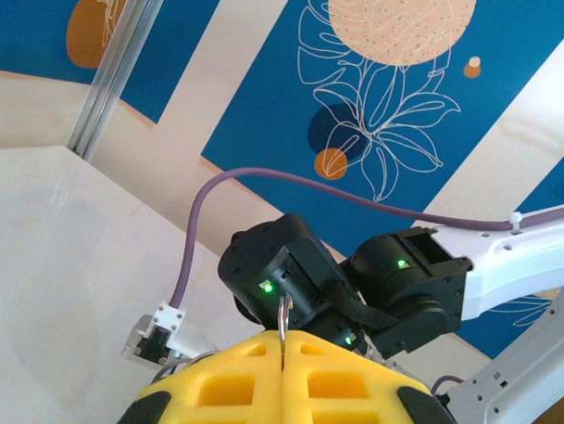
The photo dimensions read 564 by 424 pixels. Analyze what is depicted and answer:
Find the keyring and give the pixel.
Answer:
(285,320)

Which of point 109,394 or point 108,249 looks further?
point 108,249

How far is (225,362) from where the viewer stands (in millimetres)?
74

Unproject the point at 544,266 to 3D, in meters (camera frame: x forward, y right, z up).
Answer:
(0.276, 0.199, -0.042)

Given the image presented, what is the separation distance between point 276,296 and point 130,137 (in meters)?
0.649

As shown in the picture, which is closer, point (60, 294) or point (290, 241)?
point (290, 241)

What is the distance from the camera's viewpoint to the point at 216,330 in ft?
1.715

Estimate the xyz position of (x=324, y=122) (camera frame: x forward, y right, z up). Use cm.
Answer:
(67.7, 7.9, 16.5)

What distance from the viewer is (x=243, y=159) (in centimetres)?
72.2

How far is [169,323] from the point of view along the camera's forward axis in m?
0.258

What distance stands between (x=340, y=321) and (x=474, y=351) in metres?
0.604

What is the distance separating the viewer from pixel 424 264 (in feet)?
0.865

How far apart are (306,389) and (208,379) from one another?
0.019m

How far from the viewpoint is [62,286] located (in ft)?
1.420

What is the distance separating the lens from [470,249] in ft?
0.899

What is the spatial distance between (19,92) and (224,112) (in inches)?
13.29

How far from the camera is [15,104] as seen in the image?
0.585 meters

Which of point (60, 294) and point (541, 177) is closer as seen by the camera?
point (60, 294)
